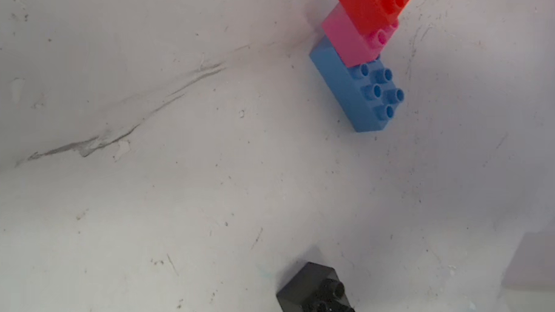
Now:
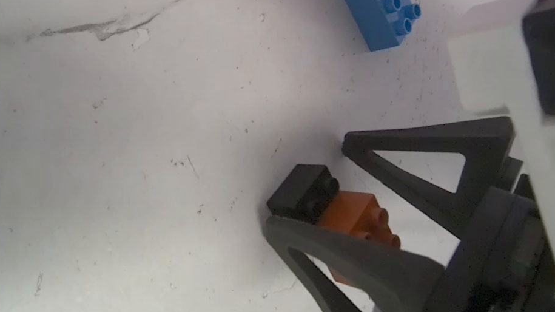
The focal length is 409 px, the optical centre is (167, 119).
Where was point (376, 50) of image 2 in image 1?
[361, 131]
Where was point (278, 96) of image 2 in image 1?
[259, 187]
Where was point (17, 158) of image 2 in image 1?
[6, 273]
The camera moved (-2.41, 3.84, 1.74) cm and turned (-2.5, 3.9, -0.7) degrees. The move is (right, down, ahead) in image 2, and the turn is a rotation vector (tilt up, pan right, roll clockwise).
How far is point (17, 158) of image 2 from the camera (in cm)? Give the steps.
Match in image 1: (6, 273)
Lens distortion: small, but non-square pixels can throw off triangulation
Depth by eye ≈ 15.2 cm
